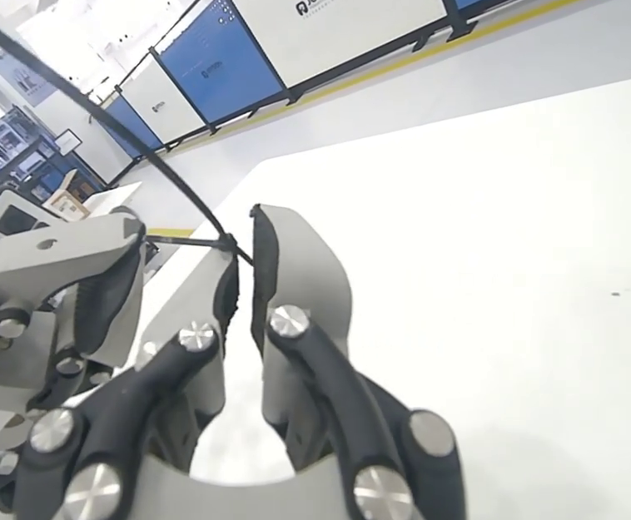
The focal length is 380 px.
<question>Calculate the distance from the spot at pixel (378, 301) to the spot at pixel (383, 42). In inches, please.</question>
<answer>Just about 105.1 inches.</answer>
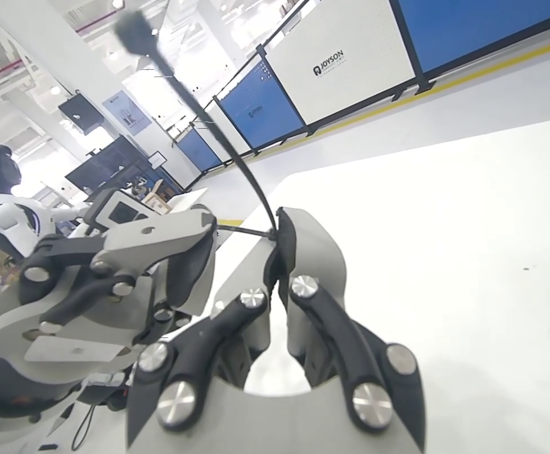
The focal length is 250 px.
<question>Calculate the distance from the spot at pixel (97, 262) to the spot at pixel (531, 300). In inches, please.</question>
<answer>Just about 11.2 inches.</answer>
